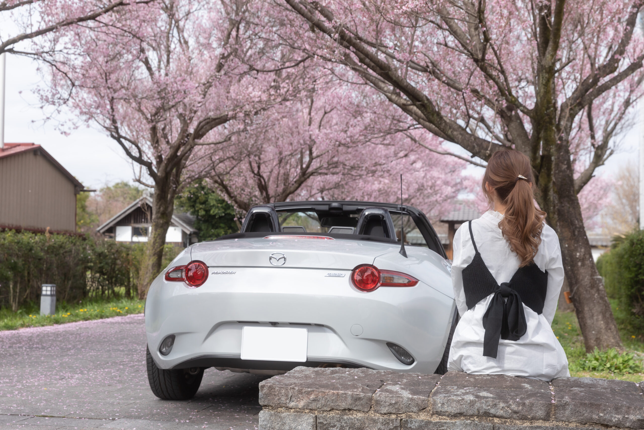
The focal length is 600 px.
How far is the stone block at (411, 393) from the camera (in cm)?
209.4
